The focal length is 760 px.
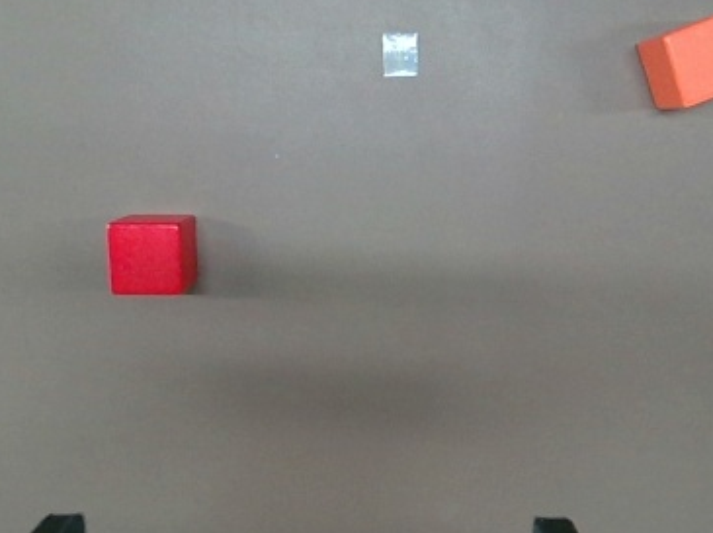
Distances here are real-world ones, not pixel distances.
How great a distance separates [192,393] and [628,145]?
373mm

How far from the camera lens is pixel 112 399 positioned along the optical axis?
0.58m

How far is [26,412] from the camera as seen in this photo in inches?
22.84

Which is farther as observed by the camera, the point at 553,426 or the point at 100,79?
the point at 553,426

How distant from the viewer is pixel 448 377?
577 mm

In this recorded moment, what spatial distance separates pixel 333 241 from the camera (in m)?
0.56

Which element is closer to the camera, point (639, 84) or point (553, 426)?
point (639, 84)

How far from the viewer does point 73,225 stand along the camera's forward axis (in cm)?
55.5

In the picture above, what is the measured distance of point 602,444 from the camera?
587mm

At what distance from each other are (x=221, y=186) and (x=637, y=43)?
0.32 metres

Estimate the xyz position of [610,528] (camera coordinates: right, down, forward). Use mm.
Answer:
(200, 206, 598)

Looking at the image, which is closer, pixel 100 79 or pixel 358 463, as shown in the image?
pixel 100 79

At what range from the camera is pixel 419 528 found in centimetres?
59.8

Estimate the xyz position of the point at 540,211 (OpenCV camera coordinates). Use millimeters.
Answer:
(135, -40, 555)

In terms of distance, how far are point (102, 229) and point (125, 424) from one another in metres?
0.15

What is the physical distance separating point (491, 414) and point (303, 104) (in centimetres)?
27.3

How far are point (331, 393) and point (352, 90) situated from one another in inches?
8.90

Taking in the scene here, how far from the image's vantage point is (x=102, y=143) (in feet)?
1.79

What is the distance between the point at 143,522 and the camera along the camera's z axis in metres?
0.60

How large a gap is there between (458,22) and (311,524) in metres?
0.40

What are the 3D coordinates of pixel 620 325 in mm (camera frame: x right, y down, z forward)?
(199, 44, 570)
